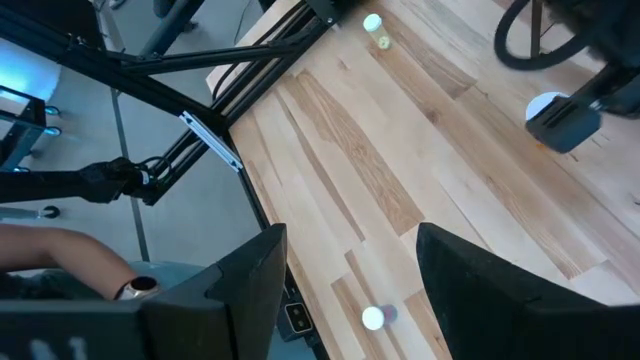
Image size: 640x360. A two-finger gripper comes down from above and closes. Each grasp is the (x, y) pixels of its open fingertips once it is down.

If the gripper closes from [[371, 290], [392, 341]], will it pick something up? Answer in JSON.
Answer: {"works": true}

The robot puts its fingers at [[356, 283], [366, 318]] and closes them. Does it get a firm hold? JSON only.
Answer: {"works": false, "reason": "finger_hits_object"}

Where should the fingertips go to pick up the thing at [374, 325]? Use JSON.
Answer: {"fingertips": [[376, 297], [387, 334]]}

